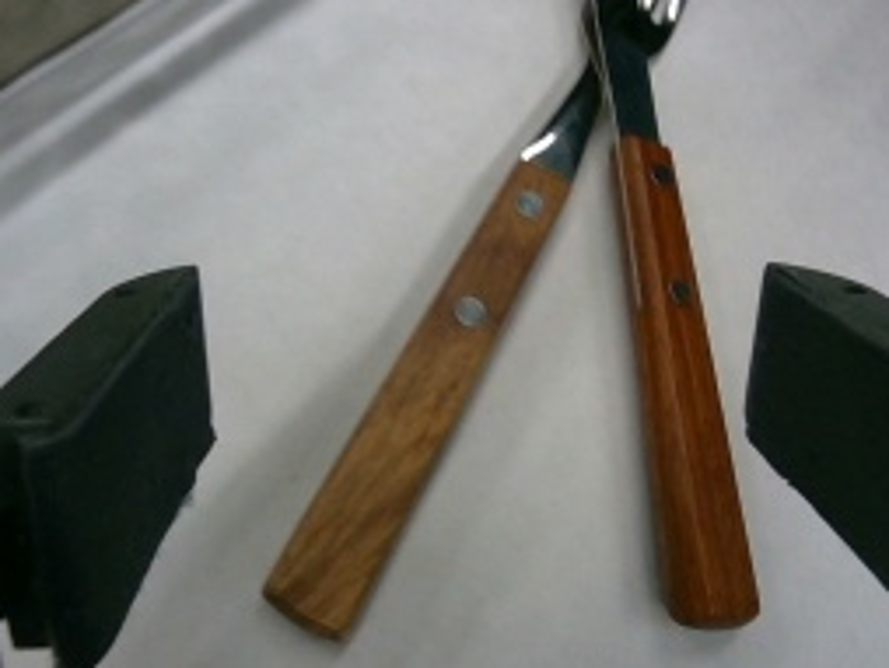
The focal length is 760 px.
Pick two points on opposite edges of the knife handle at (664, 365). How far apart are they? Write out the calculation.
True size ≈ 9.9 cm
Opposite edges: (621, 138), (716, 629)
Size in the image = √((716 - 621)² + (629 - 138)²) = 500 px
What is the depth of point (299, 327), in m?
0.151
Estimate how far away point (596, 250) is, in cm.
16.9
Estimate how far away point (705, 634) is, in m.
0.140
